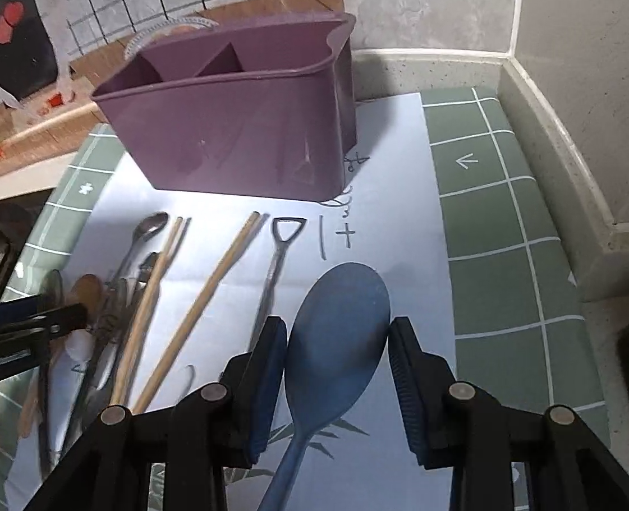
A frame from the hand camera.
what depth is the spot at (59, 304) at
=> 0.220 m, roughly.
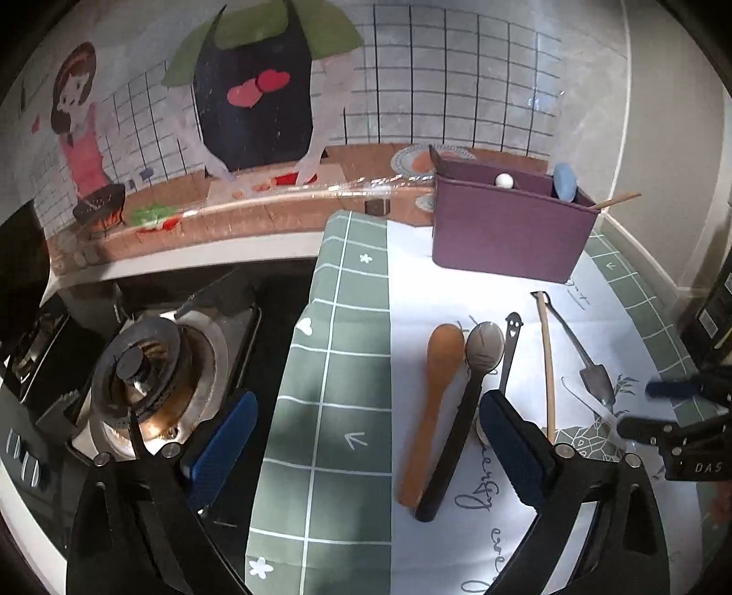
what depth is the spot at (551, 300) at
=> 0.264 m, roughly.
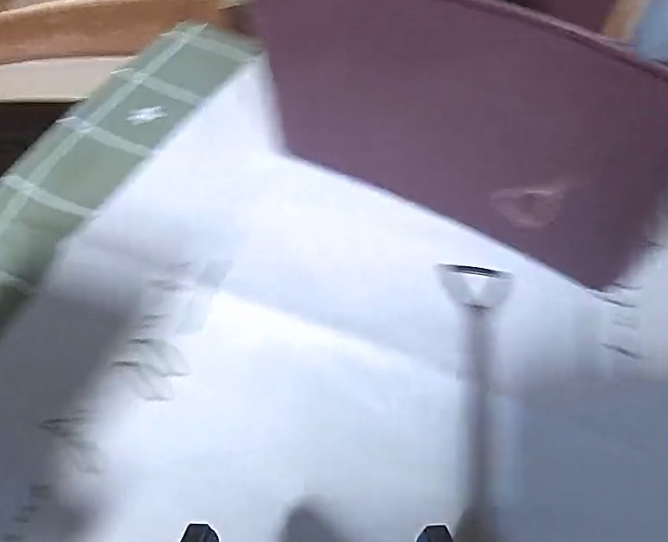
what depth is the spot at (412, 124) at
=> 0.205 m, roughly.
